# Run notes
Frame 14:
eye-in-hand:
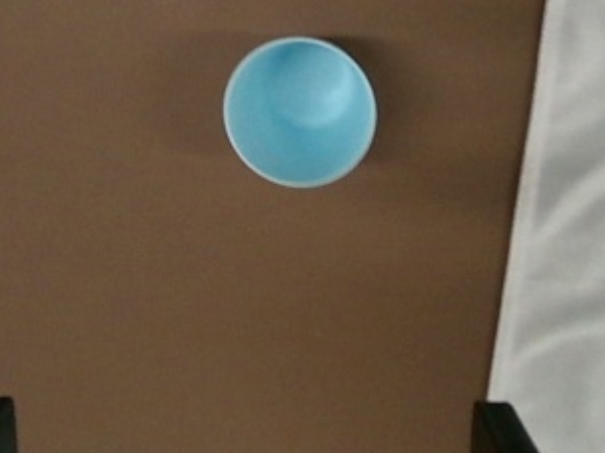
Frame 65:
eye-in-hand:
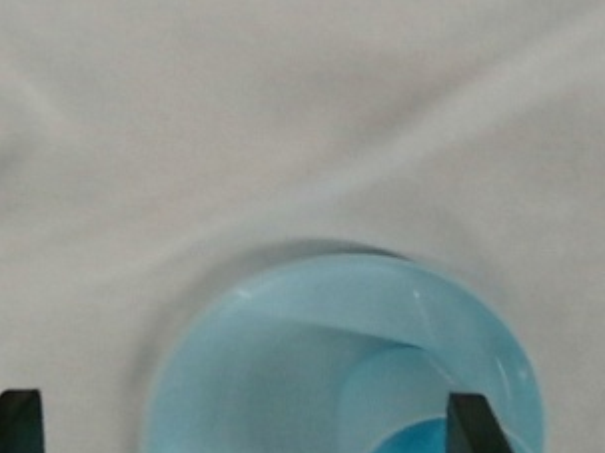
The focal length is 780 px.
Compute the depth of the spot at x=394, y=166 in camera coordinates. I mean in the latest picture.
approximately 34.7 cm
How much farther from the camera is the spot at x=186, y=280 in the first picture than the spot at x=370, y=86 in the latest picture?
17.4 cm
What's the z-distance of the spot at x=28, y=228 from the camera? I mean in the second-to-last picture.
approximately 50.5 cm
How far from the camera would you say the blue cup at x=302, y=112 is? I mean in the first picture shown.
approximately 44.8 cm
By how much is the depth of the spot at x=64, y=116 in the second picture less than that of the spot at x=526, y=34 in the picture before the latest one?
11.0 cm
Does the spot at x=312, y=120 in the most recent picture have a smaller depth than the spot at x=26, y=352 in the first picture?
yes
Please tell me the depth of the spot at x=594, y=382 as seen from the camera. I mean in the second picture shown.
approximately 38.4 cm
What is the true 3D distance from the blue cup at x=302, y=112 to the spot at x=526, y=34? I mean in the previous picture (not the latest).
approximately 13.7 cm
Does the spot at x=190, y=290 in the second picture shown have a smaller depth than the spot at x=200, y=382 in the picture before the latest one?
yes
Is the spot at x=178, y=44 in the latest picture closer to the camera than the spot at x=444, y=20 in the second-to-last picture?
yes
